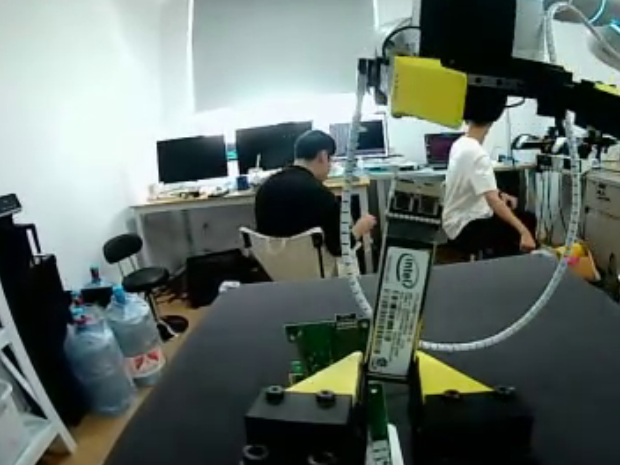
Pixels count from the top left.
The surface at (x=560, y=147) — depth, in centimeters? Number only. 178.5
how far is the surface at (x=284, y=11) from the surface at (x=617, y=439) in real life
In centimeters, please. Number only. 329.2
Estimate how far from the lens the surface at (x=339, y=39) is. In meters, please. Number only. 2.730
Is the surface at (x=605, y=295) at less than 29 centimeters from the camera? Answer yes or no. No
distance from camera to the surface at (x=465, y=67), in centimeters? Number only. 19.9
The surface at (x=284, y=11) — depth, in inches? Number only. 107.6
